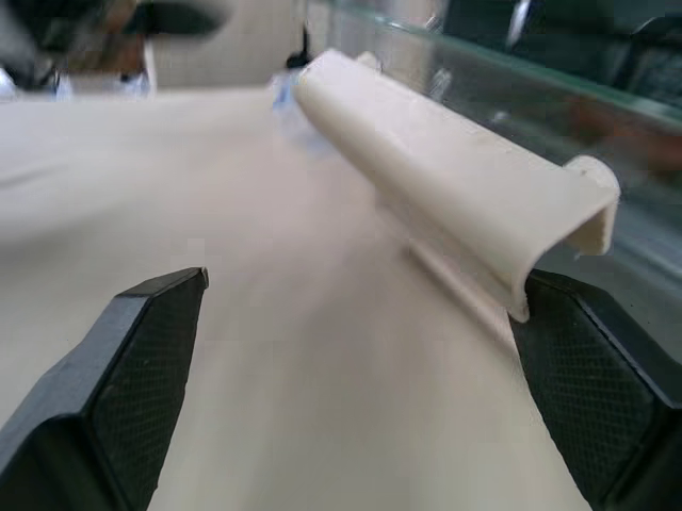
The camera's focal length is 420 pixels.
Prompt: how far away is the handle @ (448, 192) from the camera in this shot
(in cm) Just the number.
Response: 9.0

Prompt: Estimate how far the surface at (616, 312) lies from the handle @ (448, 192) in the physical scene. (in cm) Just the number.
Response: 3.9

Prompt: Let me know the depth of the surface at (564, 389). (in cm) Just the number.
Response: 7.3

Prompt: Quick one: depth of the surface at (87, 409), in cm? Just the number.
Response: 5.5

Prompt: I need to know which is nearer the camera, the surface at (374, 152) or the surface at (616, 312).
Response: surface at (616, 312)

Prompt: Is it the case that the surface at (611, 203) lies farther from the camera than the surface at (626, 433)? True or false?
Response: true

